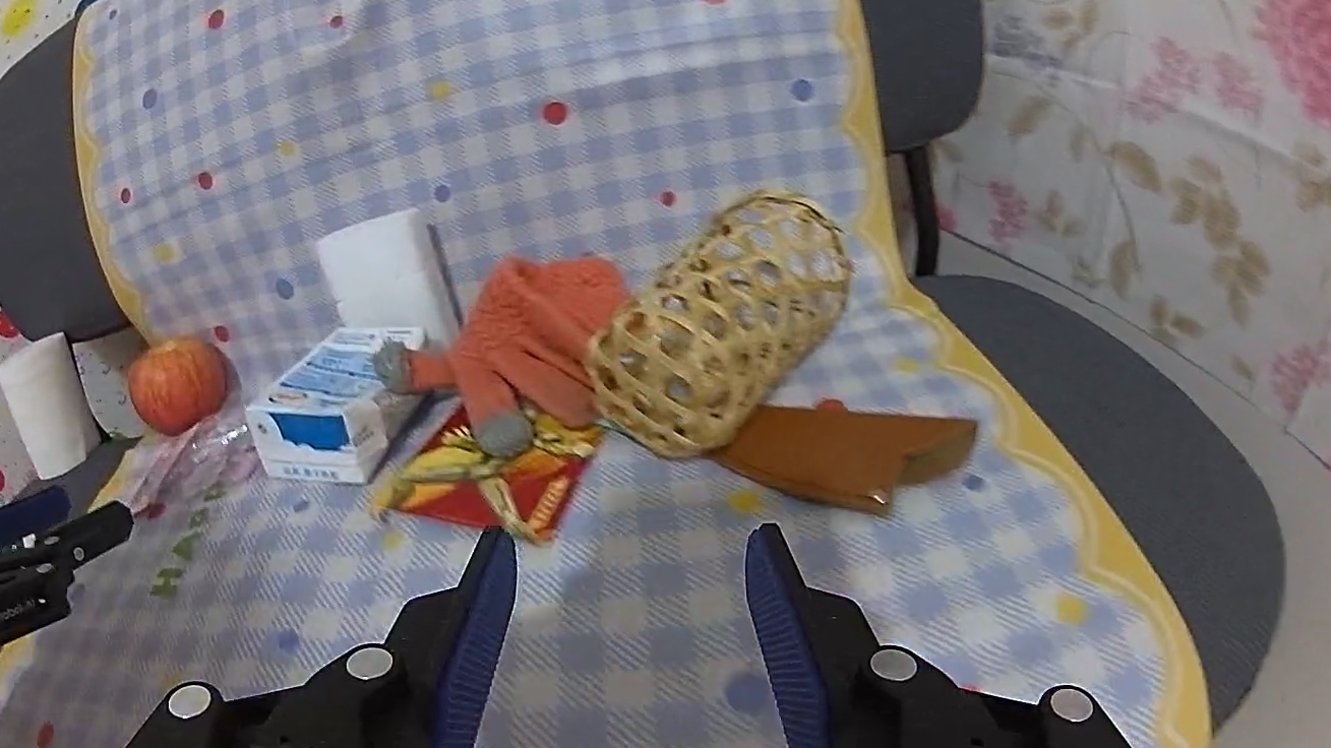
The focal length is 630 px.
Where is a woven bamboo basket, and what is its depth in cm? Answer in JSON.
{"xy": [752, 294], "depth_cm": 25.4}
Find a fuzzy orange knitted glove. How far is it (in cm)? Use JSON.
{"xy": [532, 321], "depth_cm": 32.4}
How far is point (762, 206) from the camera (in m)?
0.297
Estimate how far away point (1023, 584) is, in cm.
18.8
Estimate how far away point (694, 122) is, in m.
0.369
